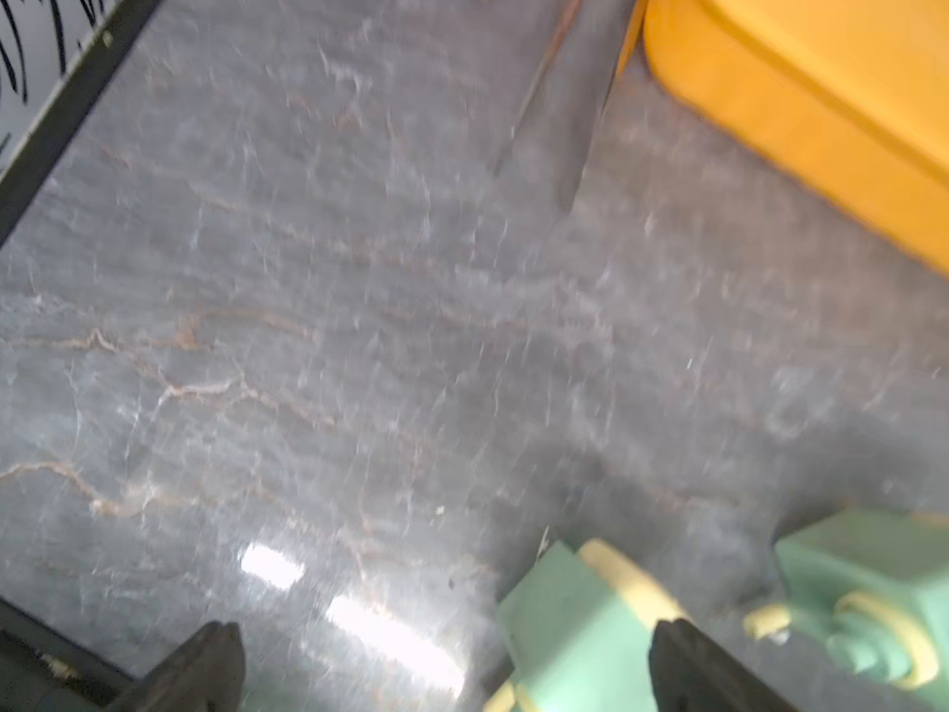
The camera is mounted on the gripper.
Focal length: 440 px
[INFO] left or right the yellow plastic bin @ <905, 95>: right
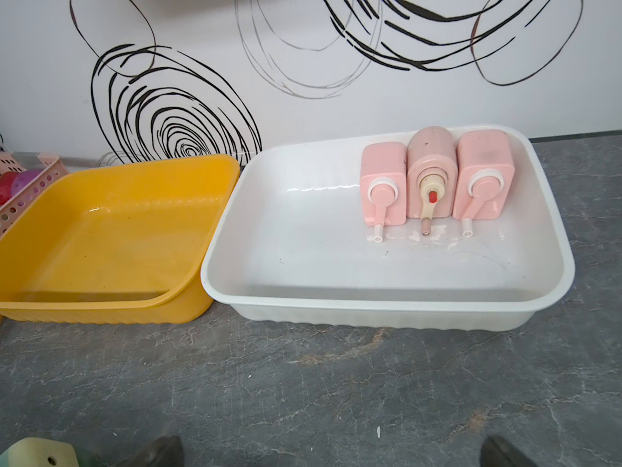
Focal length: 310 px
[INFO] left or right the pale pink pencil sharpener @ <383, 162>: right
